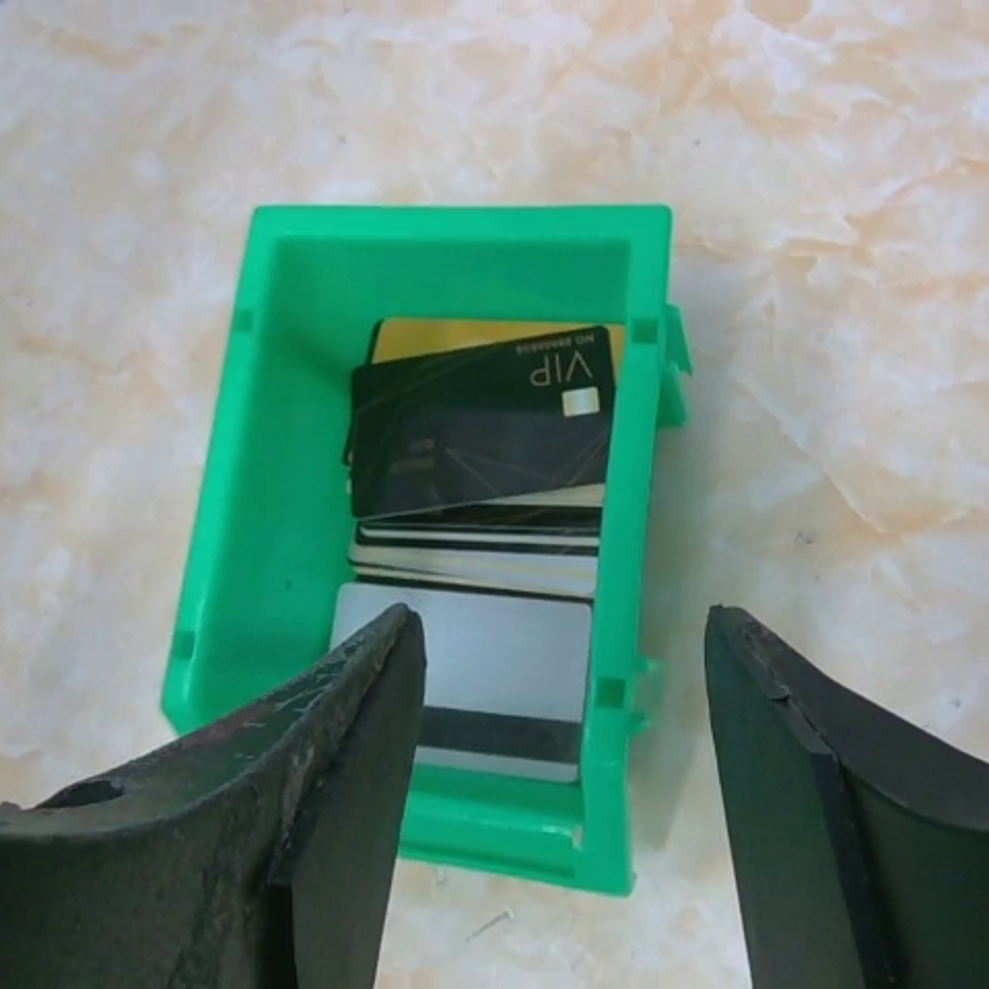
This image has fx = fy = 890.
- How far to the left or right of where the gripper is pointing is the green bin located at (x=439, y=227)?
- 1.4 inches left
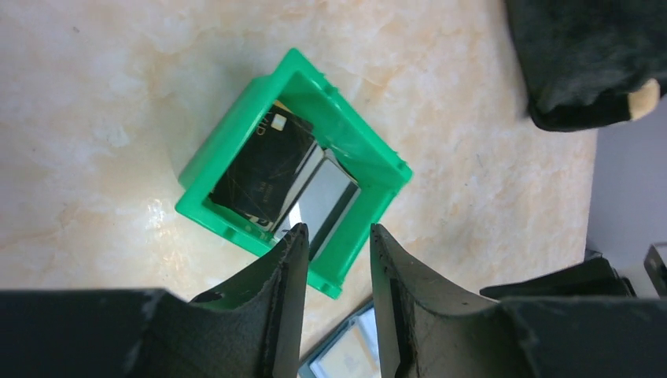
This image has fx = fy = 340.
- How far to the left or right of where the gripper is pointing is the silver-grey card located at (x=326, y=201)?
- 0.5 inches left
